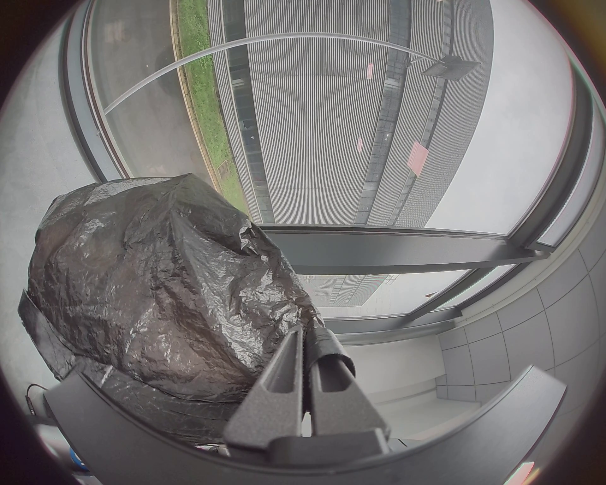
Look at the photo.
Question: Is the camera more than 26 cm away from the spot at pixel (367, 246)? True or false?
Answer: True

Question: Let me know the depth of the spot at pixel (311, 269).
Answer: 55.4 cm

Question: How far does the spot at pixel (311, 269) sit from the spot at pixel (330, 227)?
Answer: 18.9 cm

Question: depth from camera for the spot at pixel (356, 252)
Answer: 58.9 cm

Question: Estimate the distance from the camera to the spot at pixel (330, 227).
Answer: 63.7 cm

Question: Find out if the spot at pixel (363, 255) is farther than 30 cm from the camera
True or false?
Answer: True

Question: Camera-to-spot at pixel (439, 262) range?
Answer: 58.7 cm

